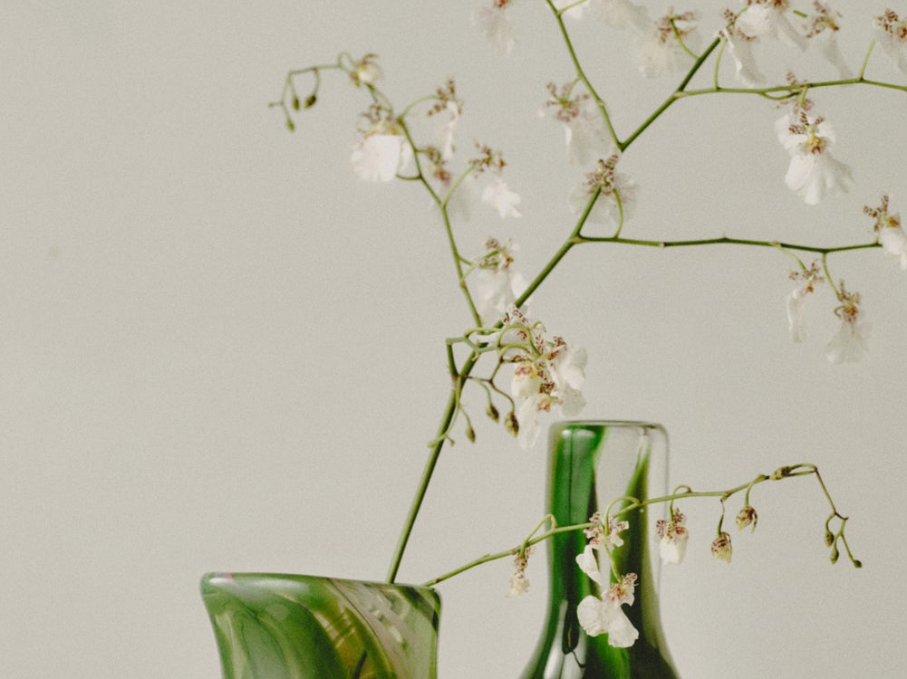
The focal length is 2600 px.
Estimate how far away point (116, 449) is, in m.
1.098
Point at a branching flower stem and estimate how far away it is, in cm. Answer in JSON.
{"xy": [650, 119], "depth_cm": 83.1}
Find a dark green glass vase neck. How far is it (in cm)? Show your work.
Position in the image: (598, 491)
Opposite edges: (609, 422), (614, 651)
Span in the image = sqrt((614 - 609)**2 + (651 - 422)**2) = 229 px
True span ~ 7.9 cm
Depth = focal length * true span / span in the image = 2600 * 7.9 / 229 = 89.7 cm
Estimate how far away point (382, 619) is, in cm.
84.7
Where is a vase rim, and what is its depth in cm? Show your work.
Position in the image: (308, 579)
Opposite edges: (202, 574), (434, 588)
Span in the image = sqrt((434 - 202)**2 + (588 - 574)**2) = 232 px
True span ~ 7.5 cm
Depth = focal length * true span / span in the image = 2600 * 7.5 / 232 = 84.1 cm
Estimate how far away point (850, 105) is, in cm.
107.3
